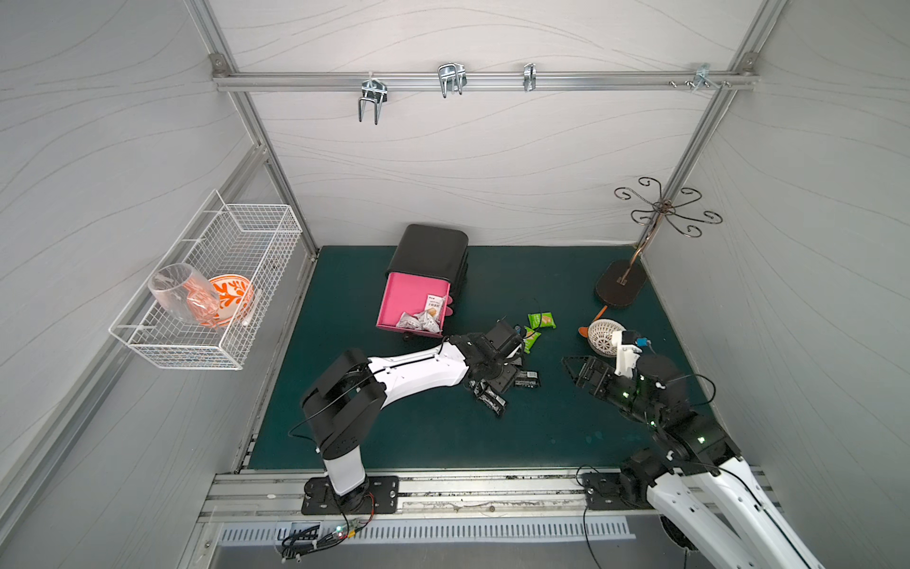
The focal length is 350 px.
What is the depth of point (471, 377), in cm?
62.5
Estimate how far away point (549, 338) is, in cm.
101.7
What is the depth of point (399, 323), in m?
0.905
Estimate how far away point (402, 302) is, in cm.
93.9
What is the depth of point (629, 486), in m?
0.668
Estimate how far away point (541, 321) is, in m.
1.026
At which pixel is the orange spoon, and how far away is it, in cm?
(583, 331), 100.6 cm
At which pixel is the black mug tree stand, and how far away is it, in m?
(622, 284), 1.123 m
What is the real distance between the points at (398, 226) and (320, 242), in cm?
30.3
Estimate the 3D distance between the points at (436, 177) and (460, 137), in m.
0.146
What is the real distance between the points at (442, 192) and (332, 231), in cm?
42.3
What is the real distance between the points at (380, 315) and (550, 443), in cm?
52.5
